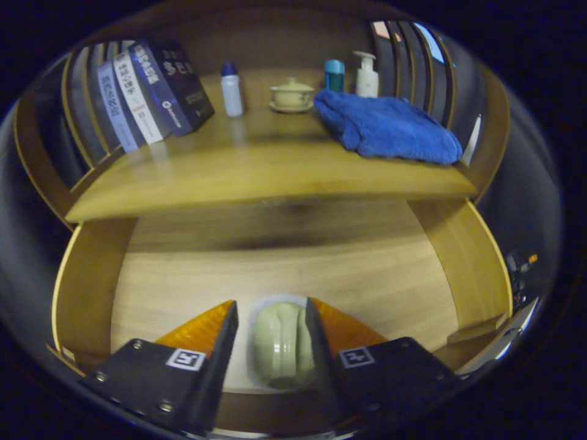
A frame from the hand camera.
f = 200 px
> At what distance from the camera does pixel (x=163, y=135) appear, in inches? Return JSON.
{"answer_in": 10.2}
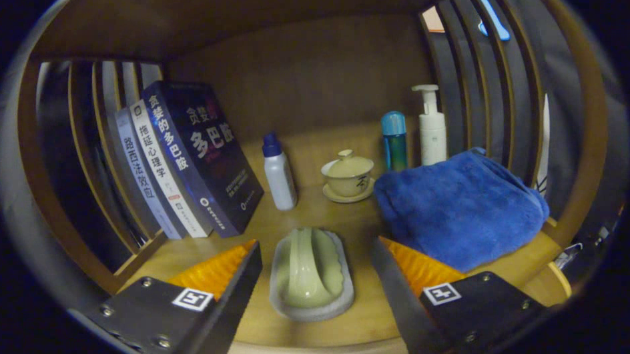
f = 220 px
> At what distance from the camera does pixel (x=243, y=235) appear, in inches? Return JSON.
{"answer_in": 11.8}
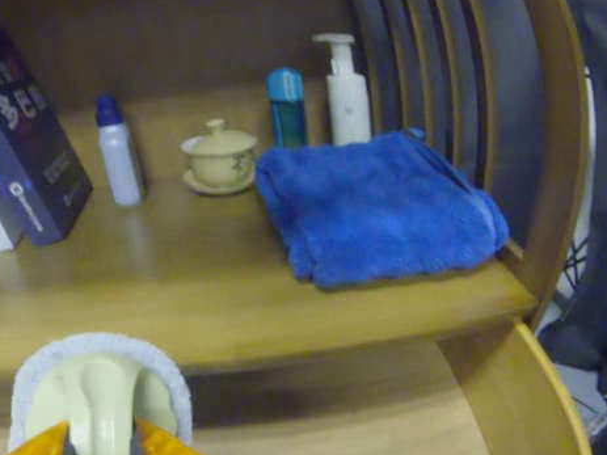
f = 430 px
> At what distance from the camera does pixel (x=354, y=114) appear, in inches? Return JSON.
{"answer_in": 18.9}
